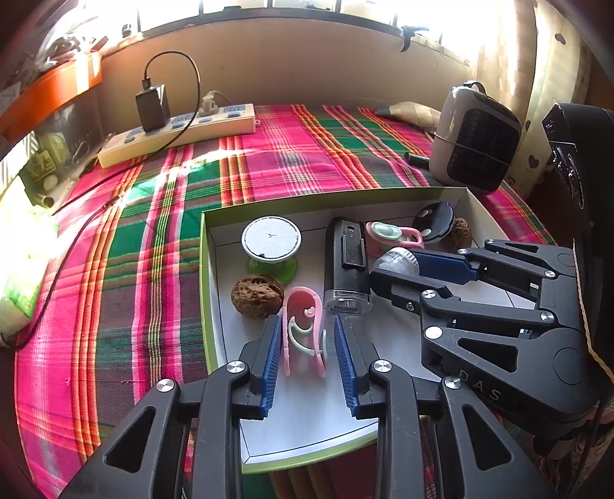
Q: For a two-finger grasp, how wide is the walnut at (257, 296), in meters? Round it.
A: 0.03 meters.
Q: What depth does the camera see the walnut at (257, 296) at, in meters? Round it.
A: 0.12 meters.
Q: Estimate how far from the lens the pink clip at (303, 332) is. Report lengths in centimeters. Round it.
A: 12 centimeters.
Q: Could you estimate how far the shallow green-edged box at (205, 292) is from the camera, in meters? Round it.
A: 0.11 meters.
